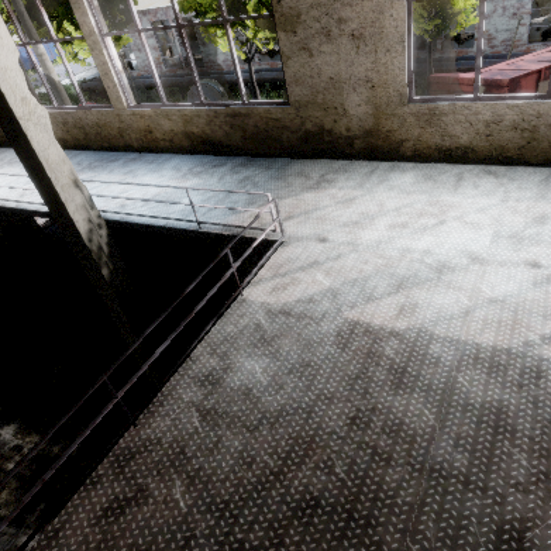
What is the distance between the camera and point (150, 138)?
9.66 metres

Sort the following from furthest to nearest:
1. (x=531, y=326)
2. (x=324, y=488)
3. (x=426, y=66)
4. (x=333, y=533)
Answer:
(x=426, y=66) > (x=531, y=326) > (x=324, y=488) > (x=333, y=533)

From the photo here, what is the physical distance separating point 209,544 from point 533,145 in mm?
6293

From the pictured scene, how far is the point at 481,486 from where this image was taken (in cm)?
298

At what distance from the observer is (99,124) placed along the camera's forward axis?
10127 millimetres

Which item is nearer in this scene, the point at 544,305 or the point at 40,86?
the point at 544,305

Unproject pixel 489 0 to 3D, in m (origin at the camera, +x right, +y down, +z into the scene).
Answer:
(10.97, -13.92, 22.80)

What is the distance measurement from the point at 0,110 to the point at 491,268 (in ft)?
21.2

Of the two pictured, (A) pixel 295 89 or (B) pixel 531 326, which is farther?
(A) pixel 295 89

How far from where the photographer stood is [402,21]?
20.0 ft

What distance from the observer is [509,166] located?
254 inches

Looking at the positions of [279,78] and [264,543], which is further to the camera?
[279,78]

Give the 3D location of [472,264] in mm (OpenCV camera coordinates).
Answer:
(2212, -117, 4888)

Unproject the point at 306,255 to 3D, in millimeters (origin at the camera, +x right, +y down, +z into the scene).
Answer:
(411, -235, 5672)

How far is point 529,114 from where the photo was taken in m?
5.97

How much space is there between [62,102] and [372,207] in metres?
14.9

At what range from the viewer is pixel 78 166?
10.1 metres

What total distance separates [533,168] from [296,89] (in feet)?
12.5

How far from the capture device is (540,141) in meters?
6.09

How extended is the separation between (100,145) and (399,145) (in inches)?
268

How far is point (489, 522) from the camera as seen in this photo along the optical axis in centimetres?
279

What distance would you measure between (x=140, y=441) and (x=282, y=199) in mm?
4258

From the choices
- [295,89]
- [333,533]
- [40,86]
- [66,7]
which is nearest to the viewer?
[333,533]
